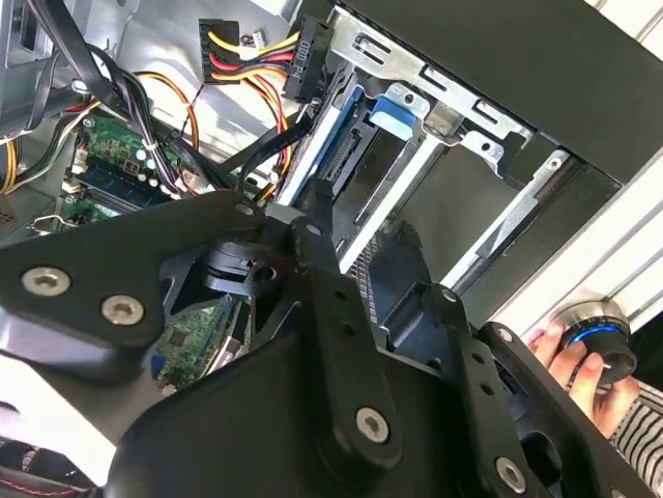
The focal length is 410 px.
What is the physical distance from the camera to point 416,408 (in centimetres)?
7.9

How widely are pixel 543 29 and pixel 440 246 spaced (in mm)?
138

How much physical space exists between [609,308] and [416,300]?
1.199ft

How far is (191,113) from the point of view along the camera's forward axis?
28.9 centimetres

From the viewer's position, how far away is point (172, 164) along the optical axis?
27.3 cm

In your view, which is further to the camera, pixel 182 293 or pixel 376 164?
pixel 376 164

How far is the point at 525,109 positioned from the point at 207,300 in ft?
0.386

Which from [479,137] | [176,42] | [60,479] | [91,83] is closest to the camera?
[479,137]

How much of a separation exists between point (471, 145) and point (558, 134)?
3.0cm

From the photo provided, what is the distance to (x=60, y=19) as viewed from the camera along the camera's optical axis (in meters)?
0.169

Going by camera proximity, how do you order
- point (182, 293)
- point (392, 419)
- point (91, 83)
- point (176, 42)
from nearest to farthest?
point (392, 419), point (182, 293), point (91, 83), point (176, 42)

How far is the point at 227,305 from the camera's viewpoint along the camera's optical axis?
0.378 meters

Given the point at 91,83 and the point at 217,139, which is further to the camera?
the point at 217,139

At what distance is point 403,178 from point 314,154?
0.039 metres

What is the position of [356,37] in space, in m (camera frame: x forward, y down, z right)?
(0.131, -0.067, 0.009)

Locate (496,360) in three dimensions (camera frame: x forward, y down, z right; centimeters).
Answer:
(11.0, 3.0, 4.5)

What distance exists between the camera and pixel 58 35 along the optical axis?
0.174 meters

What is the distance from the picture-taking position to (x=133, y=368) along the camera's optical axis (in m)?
0.064

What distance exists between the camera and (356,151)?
0.549 feet

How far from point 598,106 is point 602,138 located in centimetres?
1.2

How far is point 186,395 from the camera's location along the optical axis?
0.202 feet

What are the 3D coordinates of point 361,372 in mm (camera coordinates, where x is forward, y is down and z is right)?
(72, 22, 6)
